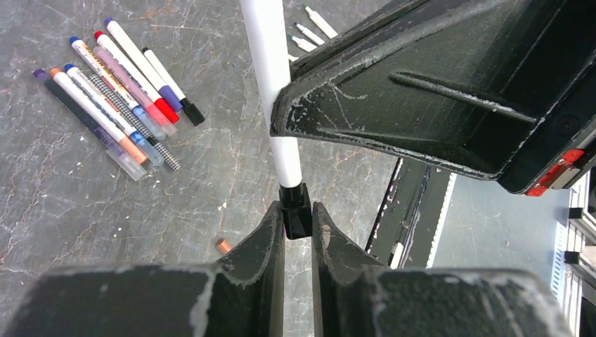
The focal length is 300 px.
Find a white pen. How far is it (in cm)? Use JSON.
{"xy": [79, 78], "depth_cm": 30.7}
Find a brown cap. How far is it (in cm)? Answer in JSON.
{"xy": [220, 246], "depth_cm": 34.5}
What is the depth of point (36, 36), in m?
0.31
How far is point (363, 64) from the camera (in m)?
0.08
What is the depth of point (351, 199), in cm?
44.8
